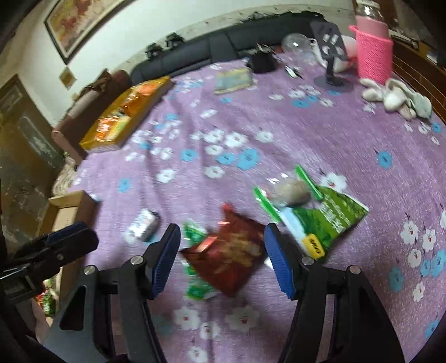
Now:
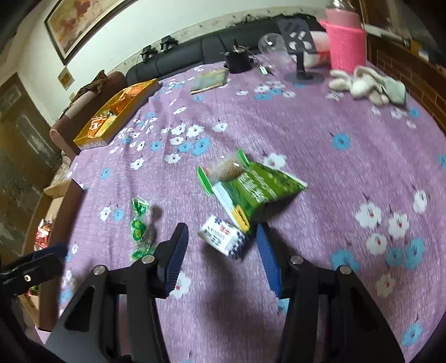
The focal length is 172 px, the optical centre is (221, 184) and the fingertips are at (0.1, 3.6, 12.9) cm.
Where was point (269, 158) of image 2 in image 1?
[328, 178]
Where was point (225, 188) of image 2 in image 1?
[296, 215]
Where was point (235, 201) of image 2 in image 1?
[310, 230]
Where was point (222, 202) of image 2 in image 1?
[291, 229]
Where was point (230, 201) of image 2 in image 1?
[301, 228]
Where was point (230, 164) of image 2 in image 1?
[299, 187]
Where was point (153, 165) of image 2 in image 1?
[190, 179]
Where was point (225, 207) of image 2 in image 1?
[295, 234]
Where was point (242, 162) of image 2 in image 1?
[307, 184]
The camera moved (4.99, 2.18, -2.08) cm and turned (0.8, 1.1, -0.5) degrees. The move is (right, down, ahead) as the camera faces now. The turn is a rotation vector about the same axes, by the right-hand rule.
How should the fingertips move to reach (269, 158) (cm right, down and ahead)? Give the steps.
Match in image 1: (328, 178)
Lens distortion: too large to triangulate
Depth ~ 16.1 cm
Right of the camera ~ 4.7 cm
Down from the camera ~ -2.5 cm
Offset = (right, down, depth) - fingertips = (4.7, -2.5, 16.1) - (0.1, 3.6, 12.9) = (4.6, -6.1, 3.2) cm
If I closed now, would that point be between the fingertips? no
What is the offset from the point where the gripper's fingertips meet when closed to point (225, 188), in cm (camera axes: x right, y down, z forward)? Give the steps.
Match in image 1: (296, 215)
Lens distortion: too large to triangulate
Depth ~ 13.8 cm
Right of the camera = (x - centre x) * depth / focal length = (225 - 221) * 13.8 / 172 = 0.3 cm
Down from the camera = (y - centre y) * depth / focal length = (188 - 184) * 13.8 / 172 = 0.3 cm
Offset = (right, down, depth) - fingertips = (0.3, 0.3, 13.8) - (0.1, 3.6, 12.9) = (0.2, -3.3, 0.9) cm
If I closed now, would that point be between the fingertips? no
